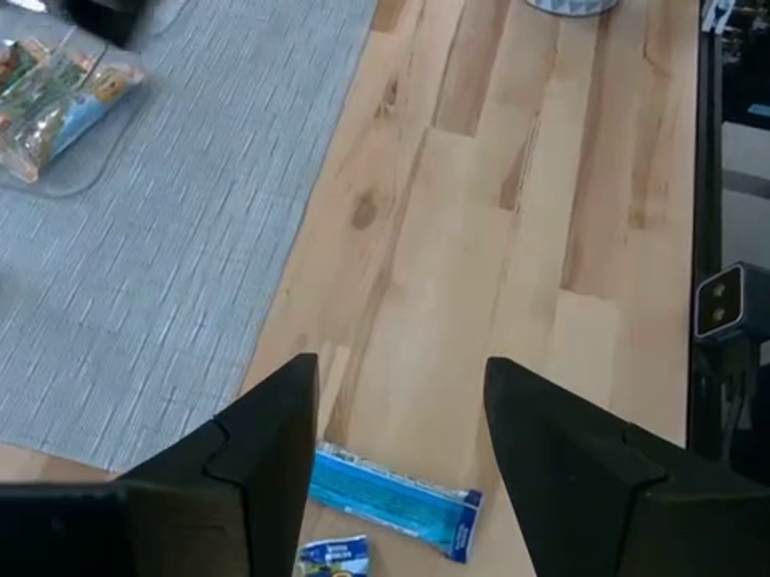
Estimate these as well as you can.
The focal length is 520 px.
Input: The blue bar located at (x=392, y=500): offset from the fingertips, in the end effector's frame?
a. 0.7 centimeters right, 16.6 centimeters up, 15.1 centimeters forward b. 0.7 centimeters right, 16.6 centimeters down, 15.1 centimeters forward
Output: b.
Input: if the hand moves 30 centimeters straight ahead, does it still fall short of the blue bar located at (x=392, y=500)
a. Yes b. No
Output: b.
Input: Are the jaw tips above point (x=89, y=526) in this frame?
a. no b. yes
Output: b.
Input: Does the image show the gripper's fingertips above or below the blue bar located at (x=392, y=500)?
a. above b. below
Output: a.
